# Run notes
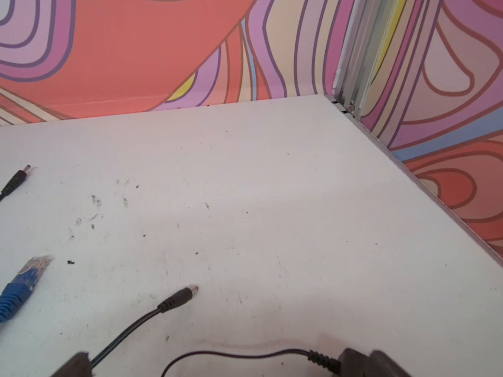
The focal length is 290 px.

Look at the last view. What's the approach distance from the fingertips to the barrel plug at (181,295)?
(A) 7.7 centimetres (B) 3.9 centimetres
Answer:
(A)
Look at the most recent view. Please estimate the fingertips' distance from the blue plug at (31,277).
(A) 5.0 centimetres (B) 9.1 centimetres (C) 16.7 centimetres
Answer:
(C)
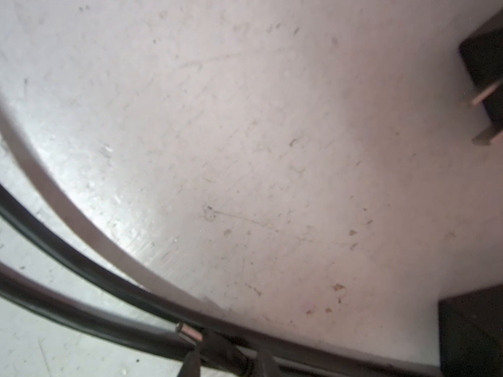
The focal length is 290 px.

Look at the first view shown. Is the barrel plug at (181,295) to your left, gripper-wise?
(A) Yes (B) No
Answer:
(A)
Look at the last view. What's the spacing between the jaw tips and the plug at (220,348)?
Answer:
1.1 centimetres
